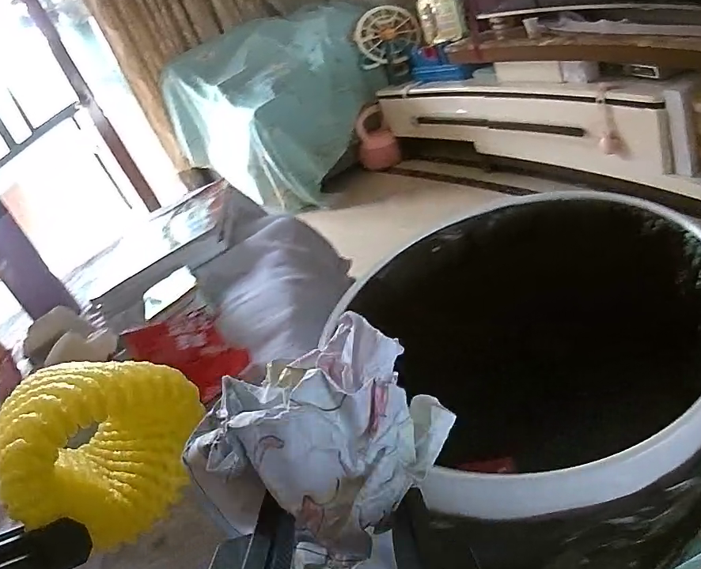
I'm wondering how far the crumpled paper ball @ (321, 441) is from the bin @ (590, 480). Reply in plain English. -> Straight-line distance, the bin @ (590, 480) to the crumpled paper ball @ (321, 441): 9 cm.
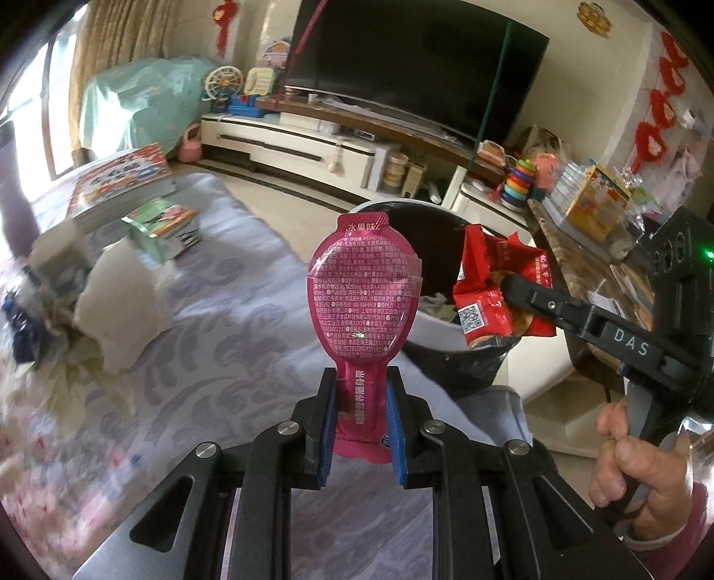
I'm wondering how far the red wrapper @ (496, 285) is from the bin @ (428, 328). Tell me briefly. -> Straight-line distance, the bin @ (428, 328) to the red wrapper @ (496, 285): 5 cm.
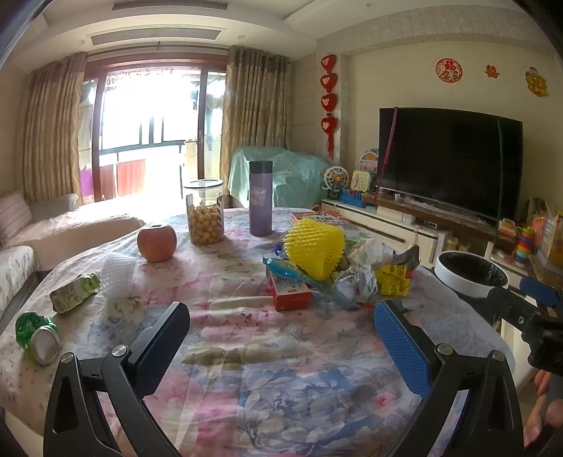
I'm wondering how far the bench @ (279, 381) is from the point at (128, 151). Tell me briefly. -> Straight-line distance, the point at (128, 151) to the bench @ (279, 381): 362 cm.
